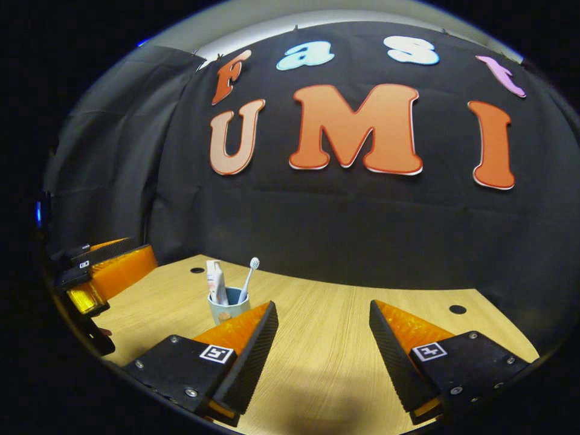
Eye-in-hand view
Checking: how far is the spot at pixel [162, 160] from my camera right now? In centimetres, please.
79.9
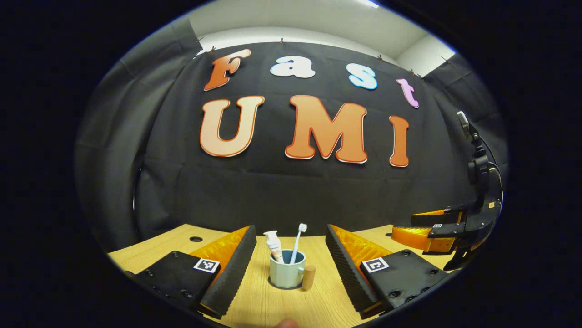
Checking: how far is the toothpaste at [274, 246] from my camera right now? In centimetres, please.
27.3
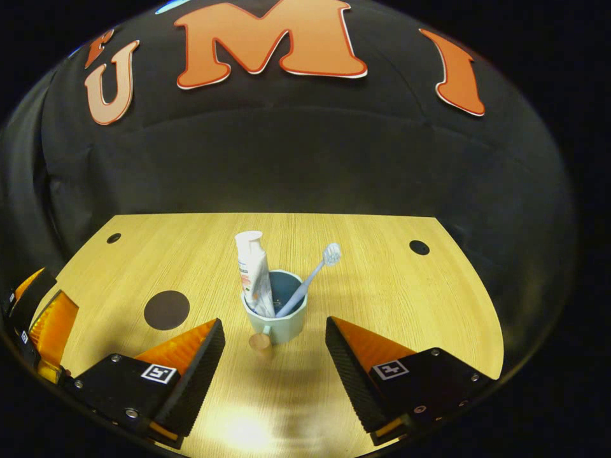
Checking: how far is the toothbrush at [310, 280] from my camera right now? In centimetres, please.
21.1
